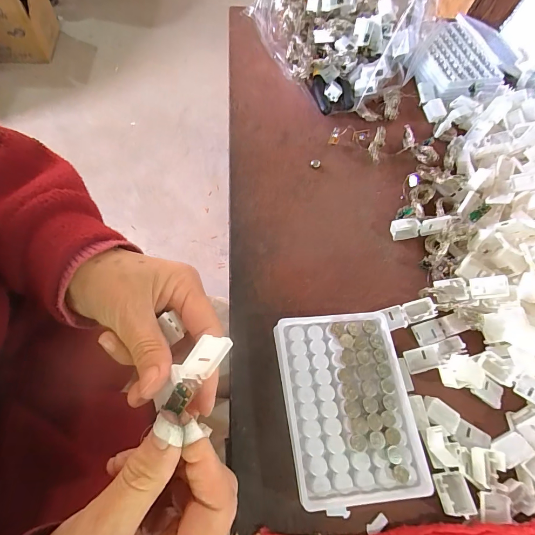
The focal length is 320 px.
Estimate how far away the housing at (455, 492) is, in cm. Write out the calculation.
Endpoints: (448, 471), (466, 519)
Real size ≈ 3.8 cm
Apparent size = √((466 - 448)² + (519 - 471)²) = 51 px
Depth = focal length · real size / apparent size = 320 · 3.8 / 51 = 23.8 cm
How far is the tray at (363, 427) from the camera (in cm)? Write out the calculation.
Endpoints: (315, 316), (347, 518)
Real size ≈ 16.2 cm
Apparent size = √((347 - 315)² + (518 - 316)²) = 205 px
Depth = focal length · real size / apparent size = 320 · 16.2 / 205 = 25.3 cm
